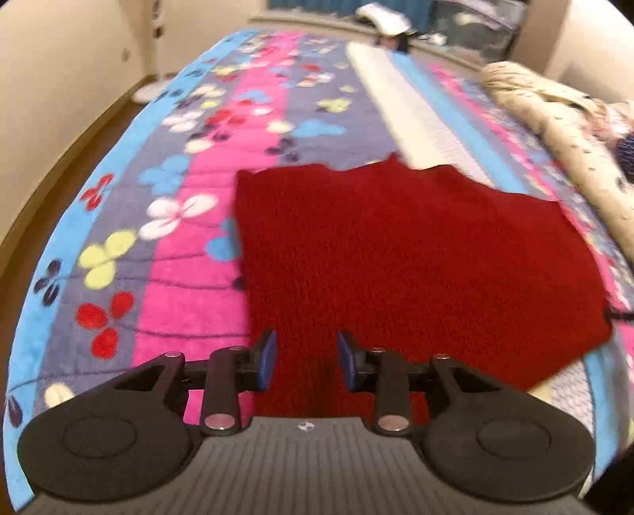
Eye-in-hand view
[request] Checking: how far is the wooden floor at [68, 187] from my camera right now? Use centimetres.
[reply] About 95.5cm from the camera.
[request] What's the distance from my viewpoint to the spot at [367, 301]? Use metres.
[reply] About 0.231m.
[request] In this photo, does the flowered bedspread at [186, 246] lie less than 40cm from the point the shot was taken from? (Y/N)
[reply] Y
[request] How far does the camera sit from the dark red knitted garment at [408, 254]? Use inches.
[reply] That's 10.5in.
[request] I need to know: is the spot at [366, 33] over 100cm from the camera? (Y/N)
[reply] Y
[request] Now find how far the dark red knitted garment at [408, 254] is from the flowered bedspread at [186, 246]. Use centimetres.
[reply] I'd say 21.0cm.
